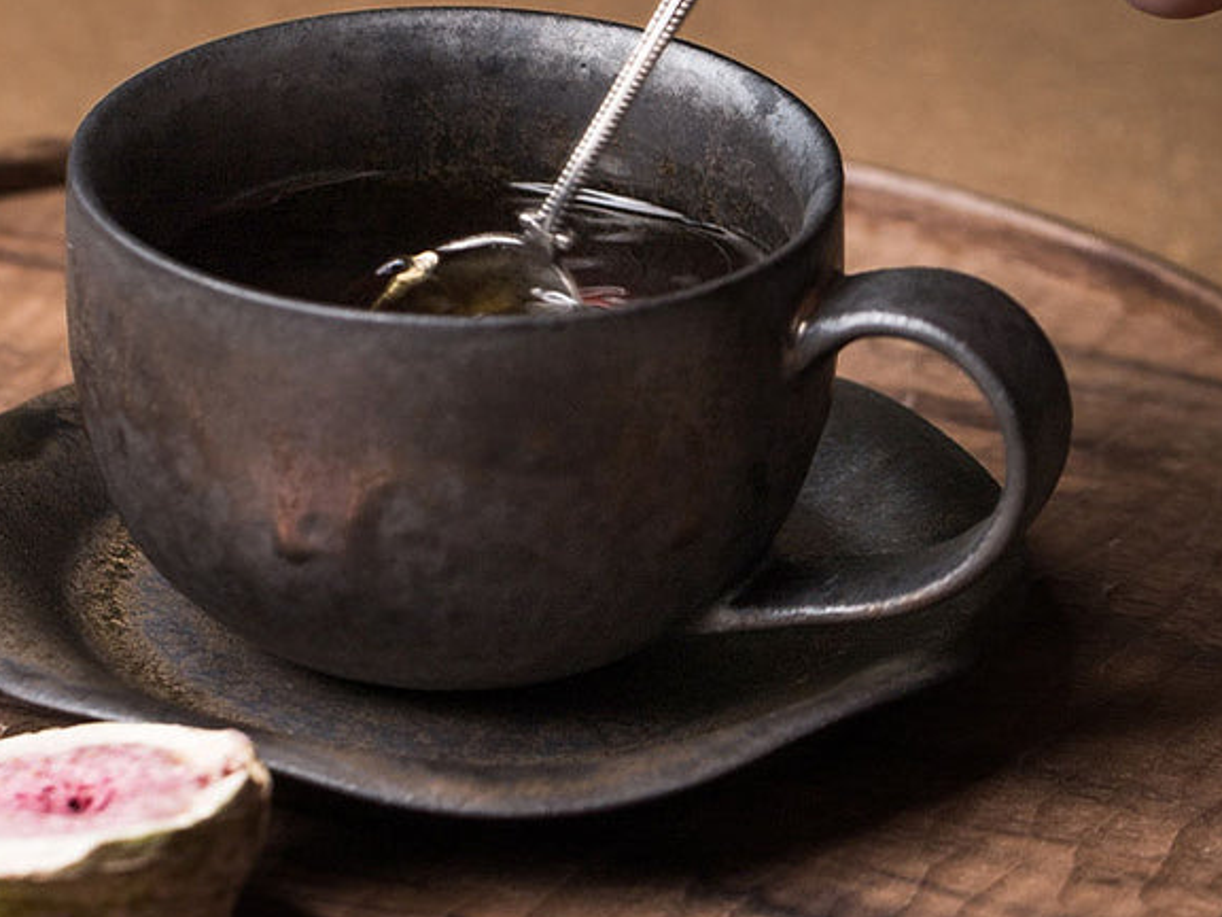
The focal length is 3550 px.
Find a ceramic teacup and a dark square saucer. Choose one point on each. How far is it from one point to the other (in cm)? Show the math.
Ceramic teacup: at (493, 417), depth ≈ 38.8 cm
Dark square saucer: at (450, 748), depth ≈ 41.0 cm
Difference in the image plane ≈ 3.9 cm
Depth difference = 41.0 − 38.8 = 2.2 cm
Distance = √(difference in the image plane² + depth difference²) = √(3.9² + 2.2²) = 4.5 cm
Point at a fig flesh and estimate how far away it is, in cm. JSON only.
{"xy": [56, 843], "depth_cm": 37.7}
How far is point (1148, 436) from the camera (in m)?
0.492
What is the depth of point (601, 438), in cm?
39.2
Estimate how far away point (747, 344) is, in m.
0.397
